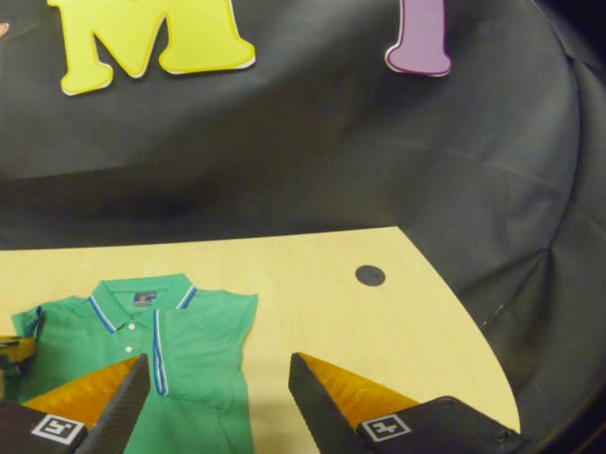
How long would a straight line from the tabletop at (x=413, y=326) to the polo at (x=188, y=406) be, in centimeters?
Around 32.4 cm

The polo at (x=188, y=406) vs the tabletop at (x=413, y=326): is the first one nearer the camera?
Yep

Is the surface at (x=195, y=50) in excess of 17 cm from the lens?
Yep

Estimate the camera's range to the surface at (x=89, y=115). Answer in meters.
Around 0.353 m

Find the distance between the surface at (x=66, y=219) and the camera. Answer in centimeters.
Around 46.6 cm

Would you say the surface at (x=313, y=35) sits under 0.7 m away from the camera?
Yep

